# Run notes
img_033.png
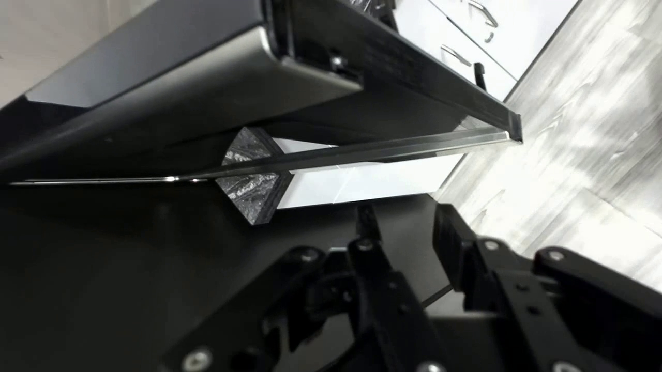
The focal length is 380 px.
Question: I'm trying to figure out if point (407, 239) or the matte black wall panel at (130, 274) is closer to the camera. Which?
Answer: matte black wall panel at (130, 274)

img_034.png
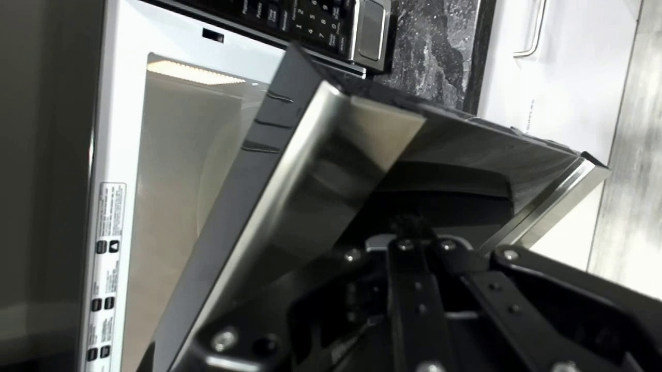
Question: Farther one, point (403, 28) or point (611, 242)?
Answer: point (611, 242)

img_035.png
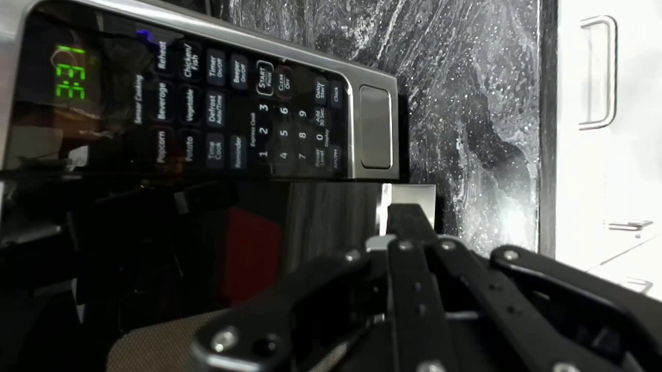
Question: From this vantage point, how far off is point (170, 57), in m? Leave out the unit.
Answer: 0.215

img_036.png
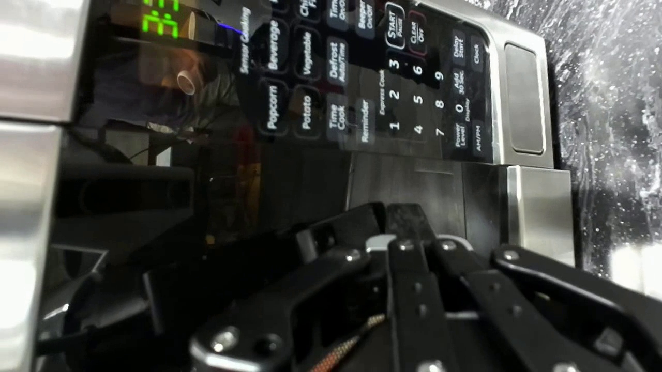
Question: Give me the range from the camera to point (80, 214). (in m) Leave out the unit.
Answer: 0.118

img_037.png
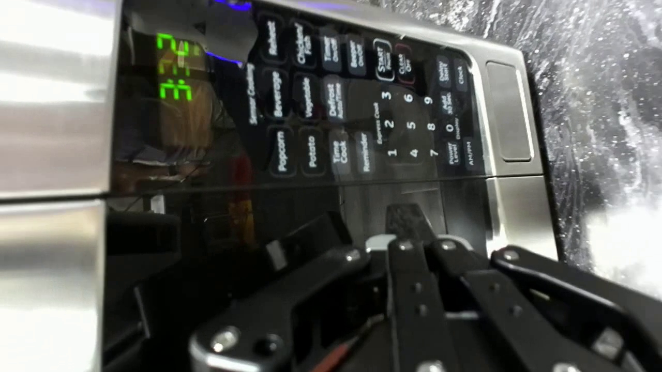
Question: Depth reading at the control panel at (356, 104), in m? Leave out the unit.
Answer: 0.194

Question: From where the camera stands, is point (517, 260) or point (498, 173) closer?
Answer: point (517, 260)

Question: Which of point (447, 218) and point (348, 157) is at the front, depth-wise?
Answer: point (348, 157)

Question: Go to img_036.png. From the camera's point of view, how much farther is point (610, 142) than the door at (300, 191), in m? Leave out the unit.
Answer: 0.095

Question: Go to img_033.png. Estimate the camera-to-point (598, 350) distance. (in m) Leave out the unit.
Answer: 0.109

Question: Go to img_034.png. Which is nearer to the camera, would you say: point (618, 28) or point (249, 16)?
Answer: point (249, 16)

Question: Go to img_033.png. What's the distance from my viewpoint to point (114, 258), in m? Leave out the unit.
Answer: 0.429

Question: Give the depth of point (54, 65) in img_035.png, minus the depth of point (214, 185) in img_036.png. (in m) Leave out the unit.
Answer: 0.039

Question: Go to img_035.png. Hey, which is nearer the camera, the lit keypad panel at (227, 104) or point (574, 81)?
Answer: lit keypad panel at (227, 104)

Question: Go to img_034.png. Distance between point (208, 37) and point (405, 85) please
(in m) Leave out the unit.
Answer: 0.261

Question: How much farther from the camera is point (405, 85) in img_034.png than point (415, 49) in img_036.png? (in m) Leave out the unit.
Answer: 0.312

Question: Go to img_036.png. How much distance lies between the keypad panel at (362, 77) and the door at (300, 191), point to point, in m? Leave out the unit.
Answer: 0.063

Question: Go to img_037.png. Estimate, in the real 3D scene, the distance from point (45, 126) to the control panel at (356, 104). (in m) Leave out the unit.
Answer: 0.129

